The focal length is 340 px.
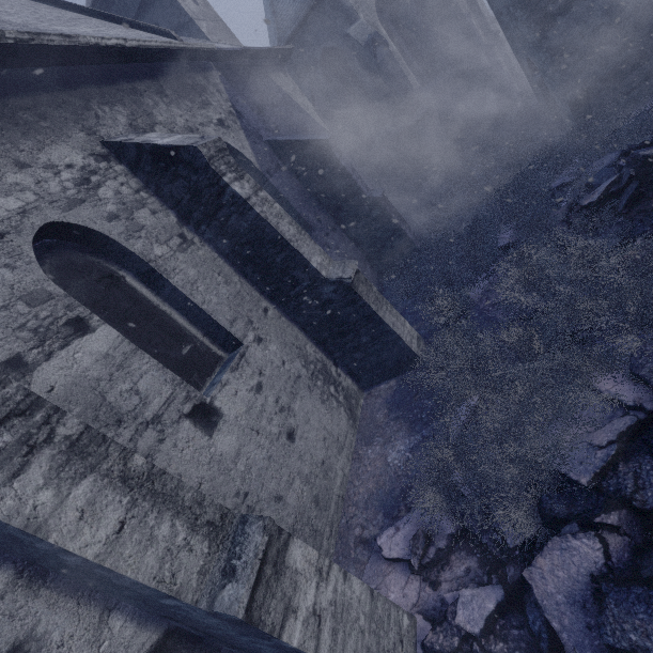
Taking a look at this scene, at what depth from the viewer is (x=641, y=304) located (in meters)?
3.80

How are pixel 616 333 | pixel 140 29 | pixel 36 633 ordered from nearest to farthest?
pixel 36 633
pixel 616 333
pixel 140 29

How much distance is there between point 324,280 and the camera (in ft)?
18.3

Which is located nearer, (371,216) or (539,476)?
(539,476)

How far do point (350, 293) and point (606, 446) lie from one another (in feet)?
12.2

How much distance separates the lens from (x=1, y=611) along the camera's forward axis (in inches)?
97.9

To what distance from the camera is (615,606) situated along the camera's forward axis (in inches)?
89.3

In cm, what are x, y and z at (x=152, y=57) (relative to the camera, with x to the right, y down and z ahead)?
(-327, -507, 642)

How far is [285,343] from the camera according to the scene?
5.88m

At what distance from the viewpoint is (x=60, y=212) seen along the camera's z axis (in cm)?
406

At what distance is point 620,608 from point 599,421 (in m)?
1.59

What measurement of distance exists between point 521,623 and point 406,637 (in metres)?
1.02

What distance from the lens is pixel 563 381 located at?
3818 mm

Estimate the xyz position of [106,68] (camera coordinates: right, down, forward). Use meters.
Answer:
(-3.63, -4.25, 5.64)

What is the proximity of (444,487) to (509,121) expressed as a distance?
46.2ft

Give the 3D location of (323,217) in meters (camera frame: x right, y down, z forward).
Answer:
(-0.08, -2.90, 9.06)

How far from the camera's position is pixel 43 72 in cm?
473

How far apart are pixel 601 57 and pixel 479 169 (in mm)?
3938

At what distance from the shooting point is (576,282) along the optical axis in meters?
4.70

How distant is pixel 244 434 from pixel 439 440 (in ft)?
8.39

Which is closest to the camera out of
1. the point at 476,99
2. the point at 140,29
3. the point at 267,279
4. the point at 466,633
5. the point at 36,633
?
the point at 36,633

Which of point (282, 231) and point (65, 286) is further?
point (282, 231)

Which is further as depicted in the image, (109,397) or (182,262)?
(182,262)
